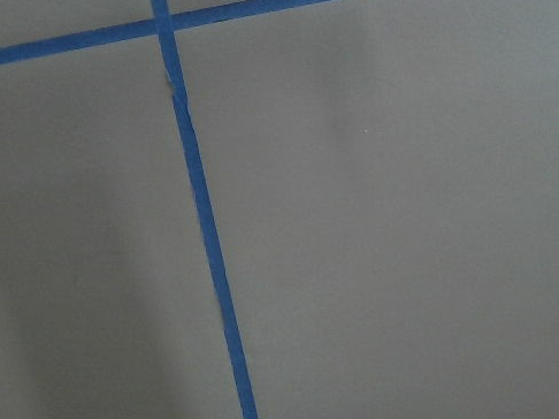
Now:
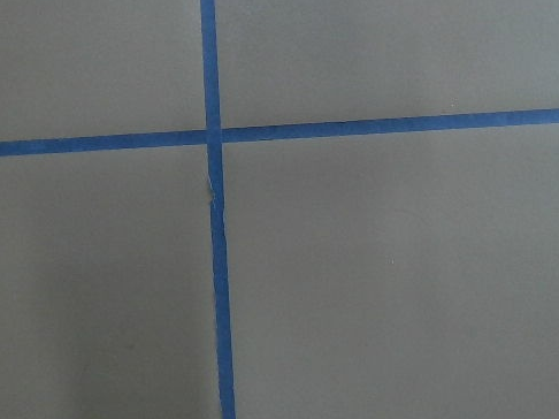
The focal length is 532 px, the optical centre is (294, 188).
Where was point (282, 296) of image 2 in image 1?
[261, 181]
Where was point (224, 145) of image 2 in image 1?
[177, 33]
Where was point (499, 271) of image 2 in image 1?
[472, 125]
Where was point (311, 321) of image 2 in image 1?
[293, 201]
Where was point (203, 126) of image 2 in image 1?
[149, 14]
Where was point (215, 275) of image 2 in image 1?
[190, 170]
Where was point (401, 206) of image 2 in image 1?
[369, 73]
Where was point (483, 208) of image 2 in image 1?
[451, 65]
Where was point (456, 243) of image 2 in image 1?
[427, 104]
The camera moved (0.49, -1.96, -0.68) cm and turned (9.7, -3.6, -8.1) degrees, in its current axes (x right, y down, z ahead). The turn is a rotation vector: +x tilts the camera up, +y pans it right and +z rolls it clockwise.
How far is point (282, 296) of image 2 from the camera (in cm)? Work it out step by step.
Match in image 1: (261, 181)
Lens distortion: small
With the camera's turn undone = (261, 181) rotated by (-9.7, 3.6, 8.1) degrees = (289, 269)
Parallax in y = 269 - 296 = -27 px
Pixels from centre = 269 - 188 = 81 px
Depth = (focal length * move down - pixels from centre * move ahead) / parallax = (532 * (-1.96) - 81 * (-0.68)) / (-27) = (-1042.72 - (-55.08)) / (-27) = -987.64 / (-27) = 36.6 cm
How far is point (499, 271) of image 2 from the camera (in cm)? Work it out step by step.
Match in image 1: (472, 125)
Lens distortion: small
With the camera's turn undone = (472, 125) rotated by (-9.7, 3.6, 8.1) degrees = (511, 243)
Parallax in y = 243 - 271 = -28 px
Pixels from centre = 243 - 188 = 55 px
Depth = (focal length * move down - pixels from centre * move ahead) / parallax = (532 * (-1.96) - 55 * (-0.68)) / (-28) = (-1042.72 - (-37.4)) / (-28) = -1005.32 / (-28) = 35.9 cm
